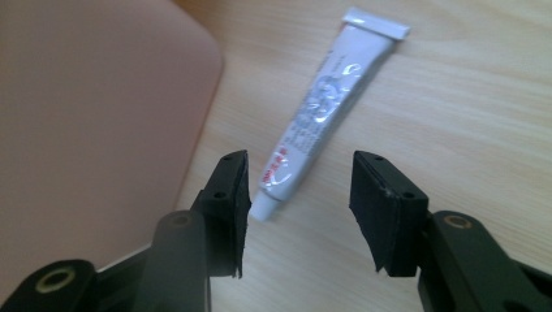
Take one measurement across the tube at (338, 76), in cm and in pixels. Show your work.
Actual span ≈ 11.4 cm
Edges: (260, 185), (381, 17)
Apparent span = √((381 − 260)² + (185 − 17)²) = 207 px
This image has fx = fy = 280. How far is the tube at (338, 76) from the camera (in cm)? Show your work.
Distance = focal length × actual span / apparent span = 280 × 11.4 / 207 = 15.4 cm
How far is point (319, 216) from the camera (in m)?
0.176
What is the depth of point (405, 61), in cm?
16.0
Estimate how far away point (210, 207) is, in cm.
7.3
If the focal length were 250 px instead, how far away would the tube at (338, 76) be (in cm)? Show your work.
Distance = focal length × actual span / apparent span = 250 × 11.4 / 207 = 13.8 cm
